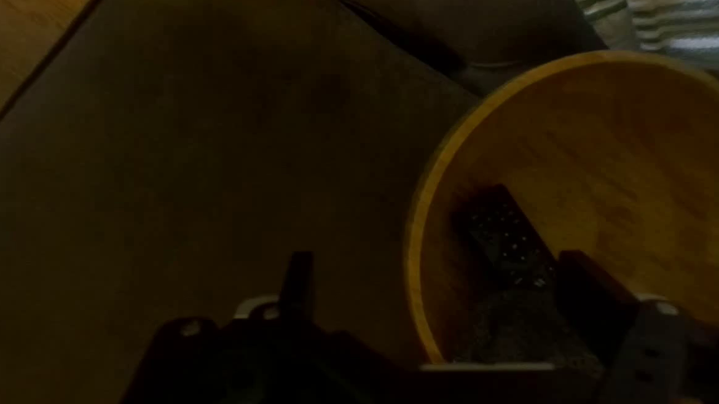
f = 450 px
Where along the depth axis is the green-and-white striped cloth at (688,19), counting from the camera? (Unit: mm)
279 millimeters.
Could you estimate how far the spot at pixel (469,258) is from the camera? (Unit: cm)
38.5 centimeters.
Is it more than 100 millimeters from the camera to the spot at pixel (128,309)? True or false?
True.
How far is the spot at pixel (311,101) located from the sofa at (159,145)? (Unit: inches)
5.5 inches.
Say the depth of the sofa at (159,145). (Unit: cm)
38.8 centimeters.
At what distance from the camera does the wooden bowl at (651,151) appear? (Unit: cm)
37.2 centimeters.
